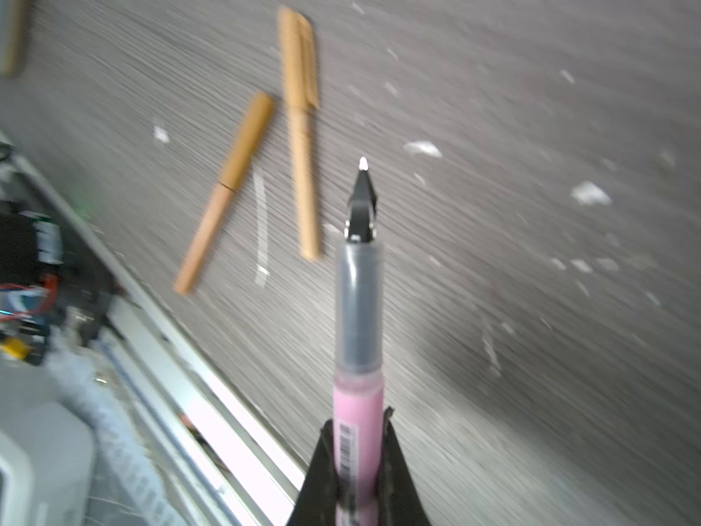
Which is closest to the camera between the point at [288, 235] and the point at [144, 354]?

point at [288, 235]

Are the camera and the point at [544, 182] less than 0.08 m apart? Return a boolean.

False

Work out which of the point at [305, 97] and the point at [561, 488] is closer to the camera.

point at [561, 488]

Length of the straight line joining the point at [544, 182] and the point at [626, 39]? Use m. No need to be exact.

0.06

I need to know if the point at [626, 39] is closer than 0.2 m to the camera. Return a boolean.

True

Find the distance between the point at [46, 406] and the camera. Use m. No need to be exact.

0.26

